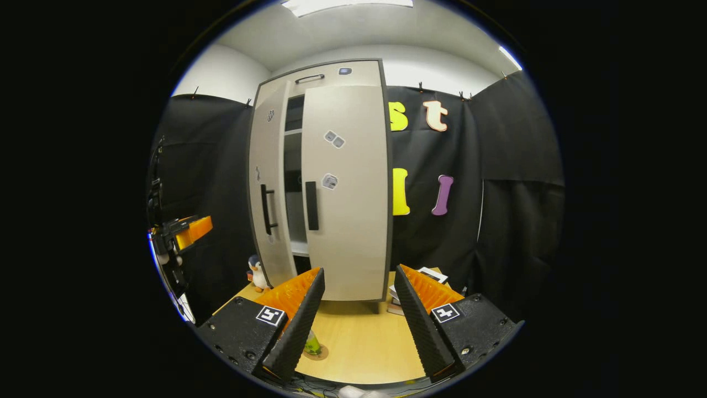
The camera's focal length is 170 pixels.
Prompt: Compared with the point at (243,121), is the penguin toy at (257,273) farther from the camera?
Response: No.

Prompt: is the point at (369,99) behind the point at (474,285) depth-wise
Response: No.

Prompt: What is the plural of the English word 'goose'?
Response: Geese

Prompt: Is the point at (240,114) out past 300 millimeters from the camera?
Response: Yes.

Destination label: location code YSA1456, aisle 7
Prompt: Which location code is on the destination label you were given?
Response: YSA1456

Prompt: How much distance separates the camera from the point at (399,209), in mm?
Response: Roughly 1008 millimeters.

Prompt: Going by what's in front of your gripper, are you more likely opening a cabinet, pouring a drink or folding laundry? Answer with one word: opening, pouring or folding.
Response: Opening

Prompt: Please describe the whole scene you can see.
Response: A tall, pale cabinet with dark handles and a few stickers stands on a light wooden table, with one of its doors slightly ajar. Black curtains hang around it, with large colourful letters on the right-hand side. A penguin toy sits to the left of the cabinet, and the gripper's two jaws with orange parts reach in from below.

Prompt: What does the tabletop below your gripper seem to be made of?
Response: Light-coloured wood

